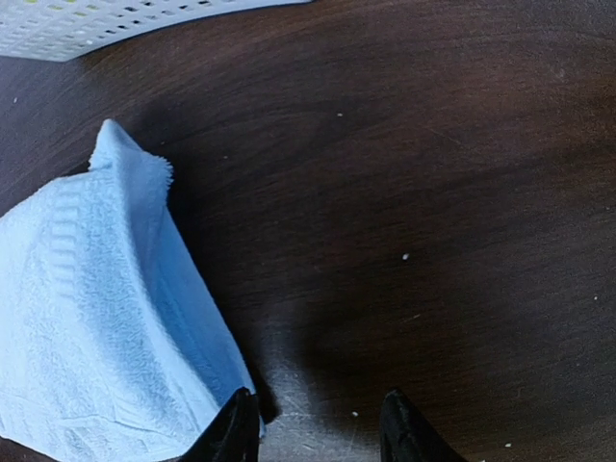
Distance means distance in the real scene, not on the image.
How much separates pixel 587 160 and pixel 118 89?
8.67 inches

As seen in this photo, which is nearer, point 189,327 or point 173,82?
point 189,327

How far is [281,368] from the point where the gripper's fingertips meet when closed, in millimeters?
25

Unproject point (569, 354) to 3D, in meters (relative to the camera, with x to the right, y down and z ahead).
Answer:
(0.092, 0.045, 0.086)

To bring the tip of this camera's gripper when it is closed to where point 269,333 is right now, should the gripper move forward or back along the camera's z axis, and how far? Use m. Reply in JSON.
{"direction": "forward", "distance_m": 0.023}

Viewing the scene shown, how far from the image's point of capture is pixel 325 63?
11.5 cm

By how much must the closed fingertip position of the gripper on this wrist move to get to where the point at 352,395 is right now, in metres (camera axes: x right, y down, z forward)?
(0.013, 0.005, 0.014)

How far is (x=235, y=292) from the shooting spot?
0.392 ft

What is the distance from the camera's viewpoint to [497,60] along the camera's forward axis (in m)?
0.098

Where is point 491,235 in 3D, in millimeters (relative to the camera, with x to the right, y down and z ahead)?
(59, 2, 97)

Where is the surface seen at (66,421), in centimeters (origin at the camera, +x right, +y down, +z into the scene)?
(-15.1, 11.8, 13.6)

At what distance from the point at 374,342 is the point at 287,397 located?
0.131 ft

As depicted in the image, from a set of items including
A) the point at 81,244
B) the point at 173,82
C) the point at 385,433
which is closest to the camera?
the point at 385,433

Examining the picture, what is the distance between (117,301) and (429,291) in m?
0.112

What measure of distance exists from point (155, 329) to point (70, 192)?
0.236ft

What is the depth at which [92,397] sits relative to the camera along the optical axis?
0.126 meters

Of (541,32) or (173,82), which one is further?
(173,82)

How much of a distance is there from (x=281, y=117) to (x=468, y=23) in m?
0.085

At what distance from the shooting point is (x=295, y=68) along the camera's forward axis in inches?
4.67

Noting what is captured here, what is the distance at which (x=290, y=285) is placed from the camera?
0.114 meters

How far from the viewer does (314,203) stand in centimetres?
11.3

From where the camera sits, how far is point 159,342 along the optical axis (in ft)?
0.321

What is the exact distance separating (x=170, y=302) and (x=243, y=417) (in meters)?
0.047

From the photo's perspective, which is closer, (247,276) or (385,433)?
(385,433)

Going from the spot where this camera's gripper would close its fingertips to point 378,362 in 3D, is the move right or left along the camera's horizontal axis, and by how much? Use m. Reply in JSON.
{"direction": "right", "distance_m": 0.021}

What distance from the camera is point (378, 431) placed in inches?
4.02

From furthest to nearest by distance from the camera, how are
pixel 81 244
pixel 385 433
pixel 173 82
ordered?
pixel 173 82 → pixel 81 244 → pixel 385 433
